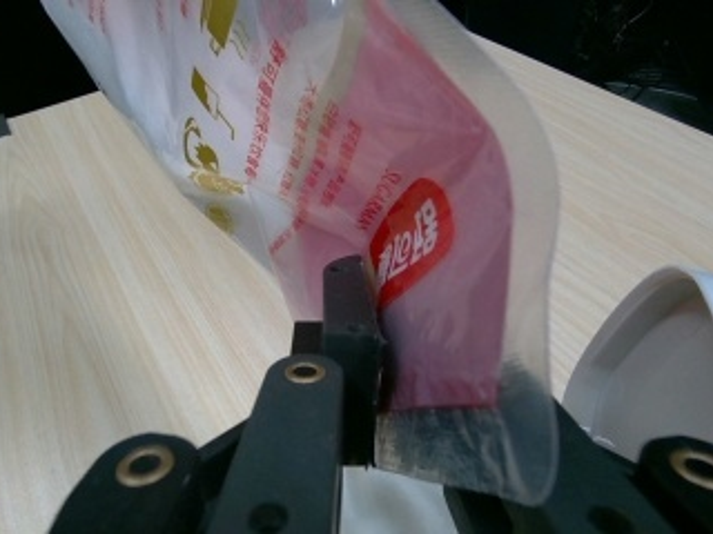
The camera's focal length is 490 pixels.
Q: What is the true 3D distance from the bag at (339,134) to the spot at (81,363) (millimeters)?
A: It's about 263 mm.
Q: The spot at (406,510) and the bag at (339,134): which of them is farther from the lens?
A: My answer is the spot at (406,510).
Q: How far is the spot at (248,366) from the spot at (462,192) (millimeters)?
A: That's roughly 237 mm.
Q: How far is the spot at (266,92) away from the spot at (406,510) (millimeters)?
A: ~199 mm
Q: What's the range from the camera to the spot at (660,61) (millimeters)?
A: It's about 1689 mm away.
